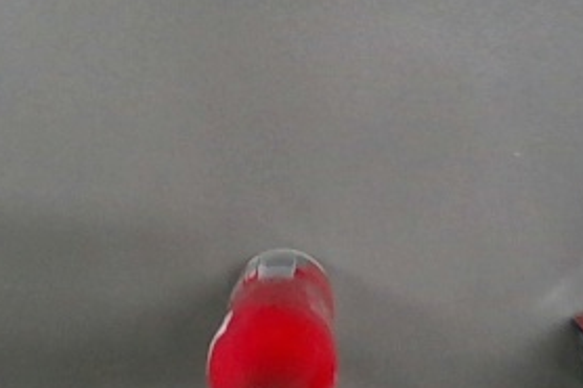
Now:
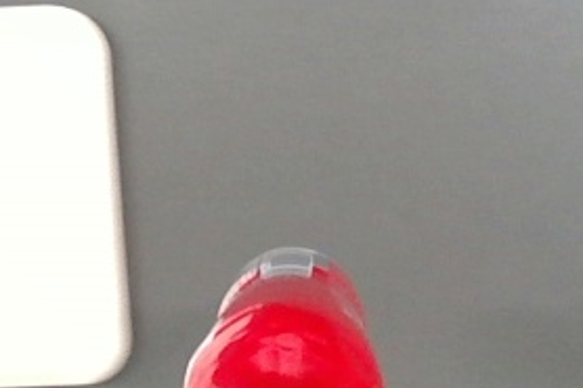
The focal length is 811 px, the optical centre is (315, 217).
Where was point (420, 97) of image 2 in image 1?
out of view
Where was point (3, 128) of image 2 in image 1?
out of view
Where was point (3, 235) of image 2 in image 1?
out of view
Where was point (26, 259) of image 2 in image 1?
out of view
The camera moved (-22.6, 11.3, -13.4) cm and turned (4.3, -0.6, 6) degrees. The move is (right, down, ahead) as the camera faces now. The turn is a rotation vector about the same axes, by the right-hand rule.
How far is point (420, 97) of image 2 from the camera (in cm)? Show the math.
Match in image 1: out of view, so can't triangulate
Estimated depth ≈ 53.1 cm
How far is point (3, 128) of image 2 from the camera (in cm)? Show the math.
Match in image 1: out of view, so can't triangulate
Estimated depth ≈ 51.6 cm
